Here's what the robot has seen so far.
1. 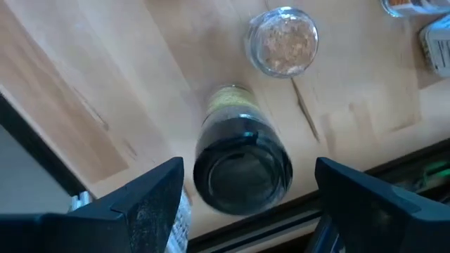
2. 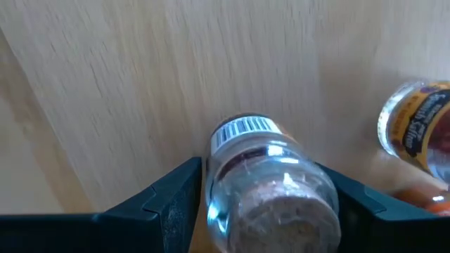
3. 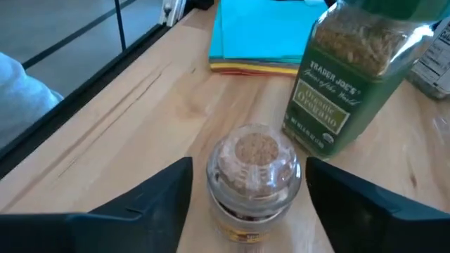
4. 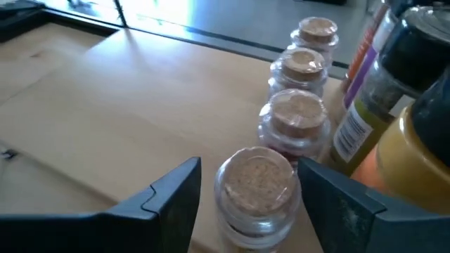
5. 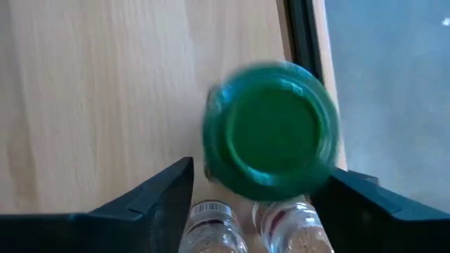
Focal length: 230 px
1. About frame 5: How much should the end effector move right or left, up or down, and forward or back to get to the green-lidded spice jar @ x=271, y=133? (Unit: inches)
right by 0.1, up by 1.2, back by 1.3
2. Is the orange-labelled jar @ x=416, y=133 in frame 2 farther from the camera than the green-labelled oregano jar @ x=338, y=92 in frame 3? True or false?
False
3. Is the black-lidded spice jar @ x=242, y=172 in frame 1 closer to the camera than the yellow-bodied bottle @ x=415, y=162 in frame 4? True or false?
False
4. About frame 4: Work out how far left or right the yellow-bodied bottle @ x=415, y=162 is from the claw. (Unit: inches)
right by 1.9
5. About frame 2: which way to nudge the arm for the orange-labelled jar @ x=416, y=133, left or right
right
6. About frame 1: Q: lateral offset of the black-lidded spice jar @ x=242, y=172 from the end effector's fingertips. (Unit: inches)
left by 0.2
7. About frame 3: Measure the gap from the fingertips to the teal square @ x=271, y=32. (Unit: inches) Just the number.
6.7
